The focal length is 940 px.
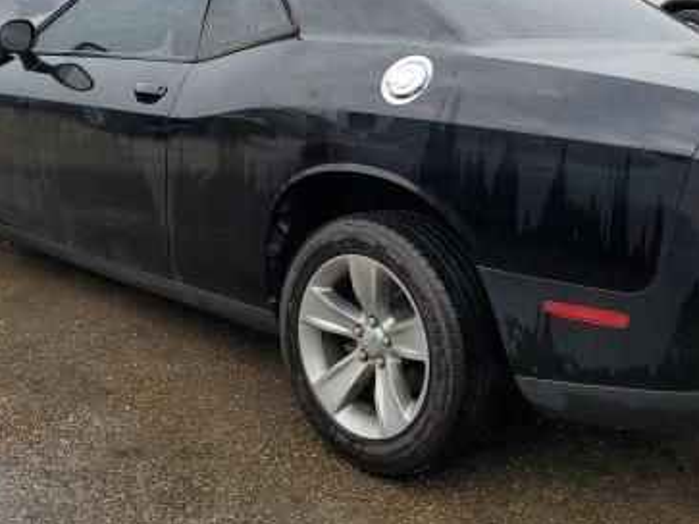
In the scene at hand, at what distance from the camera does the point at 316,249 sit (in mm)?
2726

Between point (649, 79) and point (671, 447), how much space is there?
50.7 inches

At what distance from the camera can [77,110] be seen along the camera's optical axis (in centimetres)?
358

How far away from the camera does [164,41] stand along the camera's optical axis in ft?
11.1

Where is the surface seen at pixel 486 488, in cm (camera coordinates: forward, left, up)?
(270, -39, -64)

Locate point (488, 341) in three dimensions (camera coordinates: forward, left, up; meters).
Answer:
(2.47, -0.36, -0.21)

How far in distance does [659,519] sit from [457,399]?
67 centimetres

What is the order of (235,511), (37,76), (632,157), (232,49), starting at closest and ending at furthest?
(632,157)
(235,511)
(232,49)
(37,76)

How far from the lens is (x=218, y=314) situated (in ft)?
10.9

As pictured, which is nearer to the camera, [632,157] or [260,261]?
[632,157]

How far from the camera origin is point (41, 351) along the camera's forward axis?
3.64 m

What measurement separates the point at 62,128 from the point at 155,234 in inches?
26.2

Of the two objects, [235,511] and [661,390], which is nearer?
[661,390]

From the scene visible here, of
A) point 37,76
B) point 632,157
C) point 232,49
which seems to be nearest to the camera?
point 632,157

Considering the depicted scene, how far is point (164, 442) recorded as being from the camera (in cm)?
296

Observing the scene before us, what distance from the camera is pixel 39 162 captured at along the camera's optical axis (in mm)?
3853

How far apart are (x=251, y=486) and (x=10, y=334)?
157 centimetres

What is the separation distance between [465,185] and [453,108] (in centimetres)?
21

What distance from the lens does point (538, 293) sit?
7.53ft

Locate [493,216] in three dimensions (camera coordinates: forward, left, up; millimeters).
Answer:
(2334, -360, 113)

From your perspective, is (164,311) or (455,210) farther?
(164,311)

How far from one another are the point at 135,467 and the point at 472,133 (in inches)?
54.4

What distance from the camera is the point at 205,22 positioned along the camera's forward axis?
3.25 meters
